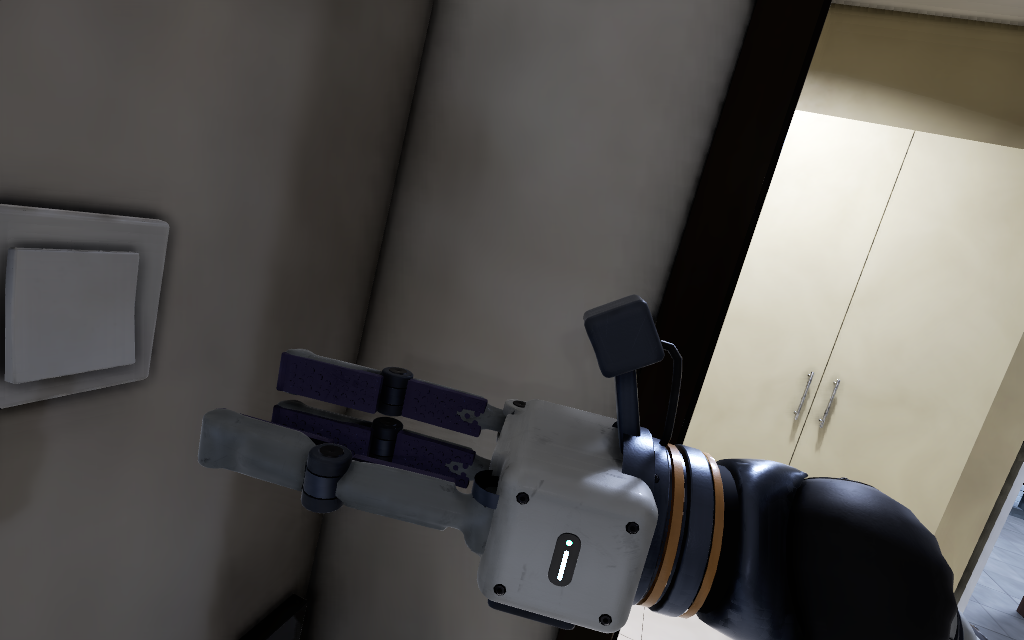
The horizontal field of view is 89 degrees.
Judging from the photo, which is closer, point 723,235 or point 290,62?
point 290,62

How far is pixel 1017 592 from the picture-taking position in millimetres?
3288

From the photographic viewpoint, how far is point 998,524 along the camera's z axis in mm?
2129

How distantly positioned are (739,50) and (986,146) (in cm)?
214.4

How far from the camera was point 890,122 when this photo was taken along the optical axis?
2116 mm

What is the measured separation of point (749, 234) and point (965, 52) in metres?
2.44

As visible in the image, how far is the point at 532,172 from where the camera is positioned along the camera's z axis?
16.78 inches

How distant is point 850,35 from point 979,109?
56.3 cm

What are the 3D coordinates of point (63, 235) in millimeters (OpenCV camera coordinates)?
(-190, -36, 221)

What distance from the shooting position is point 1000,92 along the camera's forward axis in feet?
6.57

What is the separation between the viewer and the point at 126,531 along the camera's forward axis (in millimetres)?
306

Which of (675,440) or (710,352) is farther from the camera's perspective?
(710,352)

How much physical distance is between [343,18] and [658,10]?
8.91 inches

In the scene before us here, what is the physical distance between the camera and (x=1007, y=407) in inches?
82.06

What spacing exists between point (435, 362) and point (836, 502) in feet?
1.10

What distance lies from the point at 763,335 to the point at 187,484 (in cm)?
215.3

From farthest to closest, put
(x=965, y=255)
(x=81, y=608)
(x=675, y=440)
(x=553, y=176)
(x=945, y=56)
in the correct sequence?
1. (x=945, y=56)
2. (x=965, y=255)
3. (x=553, y=176)
4. (x=675, y=440)
5. (x=81, y=608)

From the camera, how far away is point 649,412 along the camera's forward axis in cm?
39.6

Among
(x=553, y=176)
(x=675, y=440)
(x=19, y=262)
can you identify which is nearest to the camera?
(x=19, y=262)

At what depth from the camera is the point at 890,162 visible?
6.322 feet

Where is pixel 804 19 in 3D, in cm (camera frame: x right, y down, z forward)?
(19.2, -19.7, 34.3)

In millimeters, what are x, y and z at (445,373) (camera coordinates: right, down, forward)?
(-59, 48, 466)

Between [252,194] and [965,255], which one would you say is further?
[965,255]
